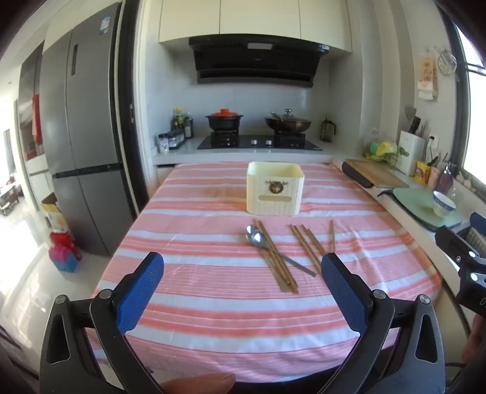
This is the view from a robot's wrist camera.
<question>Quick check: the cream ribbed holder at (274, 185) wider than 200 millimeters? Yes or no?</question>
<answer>No.</answer>
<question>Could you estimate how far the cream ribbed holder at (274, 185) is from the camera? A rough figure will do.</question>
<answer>About 50 centimeters.</answer>
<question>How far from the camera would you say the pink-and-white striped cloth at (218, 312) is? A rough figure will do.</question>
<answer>About 28 centimeters.</answer>
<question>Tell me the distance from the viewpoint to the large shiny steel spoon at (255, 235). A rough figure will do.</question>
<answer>About 43 centimeters.</answer>
